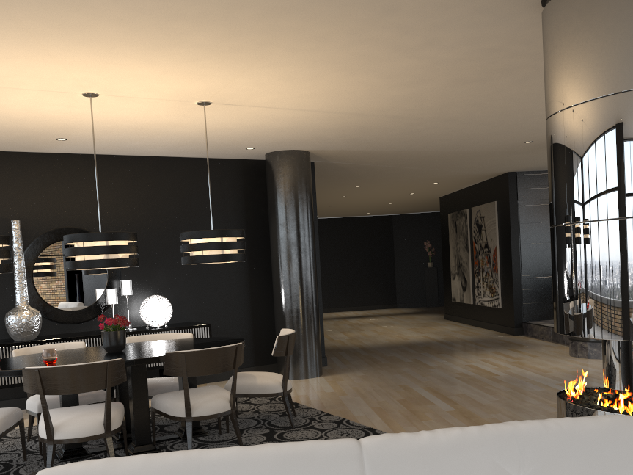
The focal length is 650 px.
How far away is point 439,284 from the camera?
738 inches

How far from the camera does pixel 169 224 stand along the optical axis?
7.70m

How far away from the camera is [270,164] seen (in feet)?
25.8

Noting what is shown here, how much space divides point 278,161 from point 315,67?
3.16 meters

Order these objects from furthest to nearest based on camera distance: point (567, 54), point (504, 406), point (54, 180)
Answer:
point (54, 180), point (504, 406), point (567, 54)

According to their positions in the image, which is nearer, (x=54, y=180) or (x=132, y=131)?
(x=132, y=131)

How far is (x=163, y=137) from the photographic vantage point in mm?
6711

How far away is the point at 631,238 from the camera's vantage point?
3.10 meters

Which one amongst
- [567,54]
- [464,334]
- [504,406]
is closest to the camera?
[567,54]

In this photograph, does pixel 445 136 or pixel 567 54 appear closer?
pixel 567 54

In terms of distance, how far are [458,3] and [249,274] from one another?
5.05 m

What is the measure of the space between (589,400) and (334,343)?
7818mm

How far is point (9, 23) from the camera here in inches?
142

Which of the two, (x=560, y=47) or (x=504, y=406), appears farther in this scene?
(x=504, y=406)

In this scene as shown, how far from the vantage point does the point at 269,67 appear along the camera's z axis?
182 inches

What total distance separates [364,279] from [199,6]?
15641mm

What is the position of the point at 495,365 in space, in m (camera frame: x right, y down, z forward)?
(2.22, 1.58, 7.90)

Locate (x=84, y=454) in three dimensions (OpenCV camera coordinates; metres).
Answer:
(-1.72, 1.61, 4.69)

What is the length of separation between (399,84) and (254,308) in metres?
3.87

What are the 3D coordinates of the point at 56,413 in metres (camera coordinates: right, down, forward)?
(-1.77, 1.20, 4.32)

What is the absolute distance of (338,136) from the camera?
7152 mm

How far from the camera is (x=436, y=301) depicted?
18.5 metres

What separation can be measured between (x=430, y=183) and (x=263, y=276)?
4.79 m
